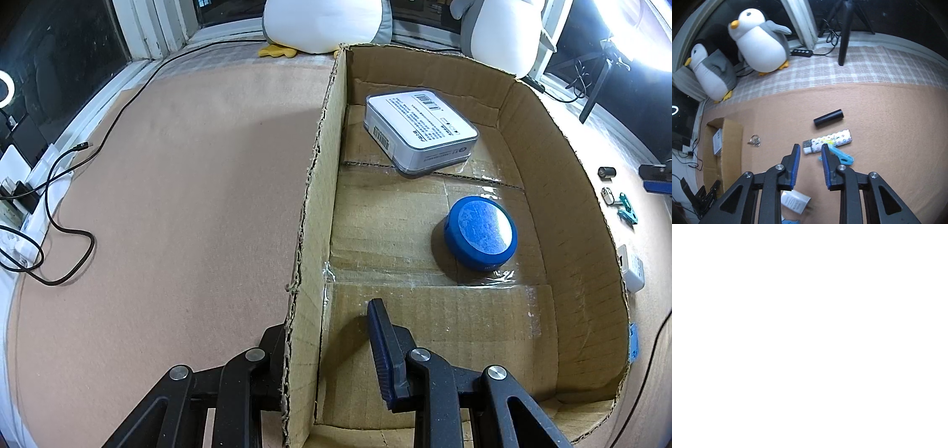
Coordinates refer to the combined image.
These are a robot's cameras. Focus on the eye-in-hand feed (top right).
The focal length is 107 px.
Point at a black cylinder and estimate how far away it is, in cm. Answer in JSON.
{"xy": [828, 118], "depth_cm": 17.8}
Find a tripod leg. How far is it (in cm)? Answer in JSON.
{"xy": [843, 34], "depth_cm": 16.2}
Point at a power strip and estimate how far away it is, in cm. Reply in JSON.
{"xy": [801, 52], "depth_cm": 26.4}
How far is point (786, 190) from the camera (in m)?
0.066
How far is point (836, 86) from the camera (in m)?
0.208
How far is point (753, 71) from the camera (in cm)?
31.9
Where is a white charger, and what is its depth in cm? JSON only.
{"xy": [795, 201], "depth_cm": 13.8}
